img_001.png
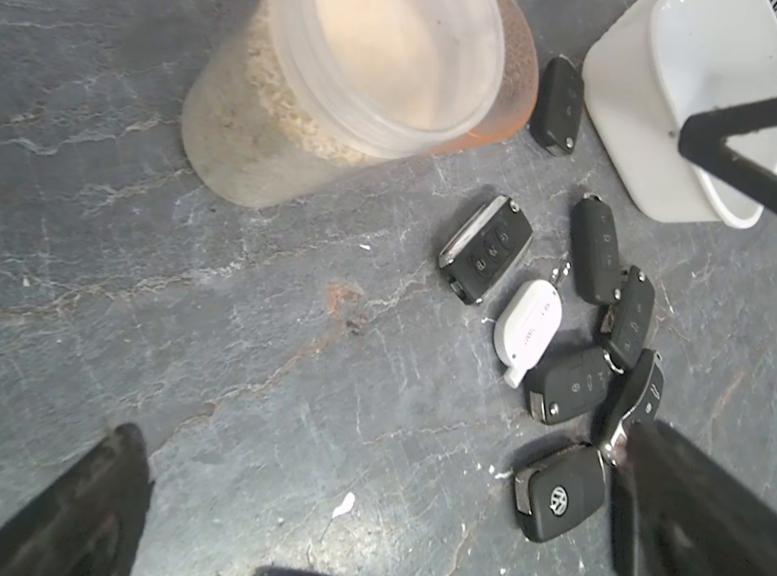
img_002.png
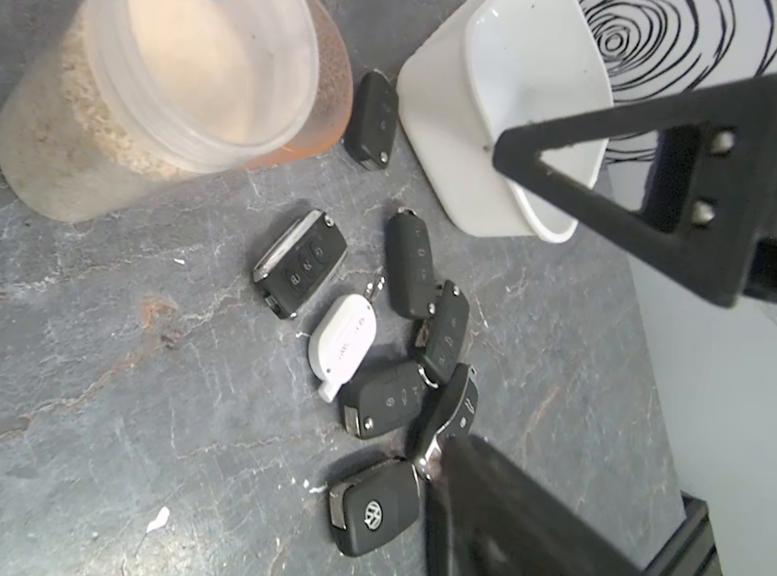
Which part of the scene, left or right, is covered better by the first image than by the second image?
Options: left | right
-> left
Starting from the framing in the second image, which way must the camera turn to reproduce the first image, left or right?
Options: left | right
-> left
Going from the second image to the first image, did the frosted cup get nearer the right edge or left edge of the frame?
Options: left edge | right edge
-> right edge
